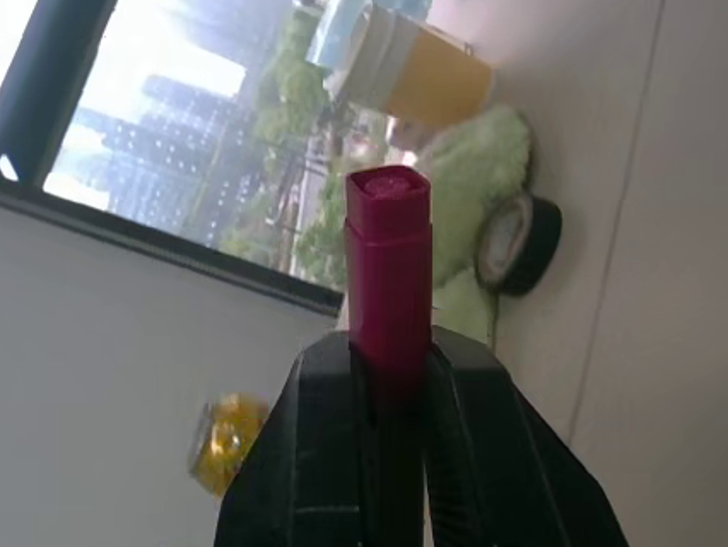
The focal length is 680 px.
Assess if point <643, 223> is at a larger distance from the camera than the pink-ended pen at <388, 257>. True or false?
true

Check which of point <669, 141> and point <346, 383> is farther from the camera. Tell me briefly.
Measured from the camera, the farther of point <669, 141> and point <346, 383> is point <669, 141>.

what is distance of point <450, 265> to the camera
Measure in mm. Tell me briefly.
The estimated depth of point <450, 265> from the camera is 348 mm.

